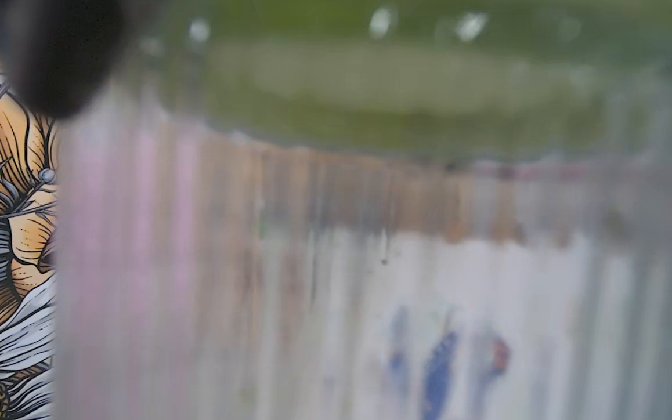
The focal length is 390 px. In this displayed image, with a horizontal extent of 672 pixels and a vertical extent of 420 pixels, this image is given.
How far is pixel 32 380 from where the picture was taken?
0.396m

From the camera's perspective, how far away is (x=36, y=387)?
1.310ft

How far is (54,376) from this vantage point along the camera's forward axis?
40.4 cm

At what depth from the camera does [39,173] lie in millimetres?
406

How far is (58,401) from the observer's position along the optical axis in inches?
15.33

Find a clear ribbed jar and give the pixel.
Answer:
(407, 326)
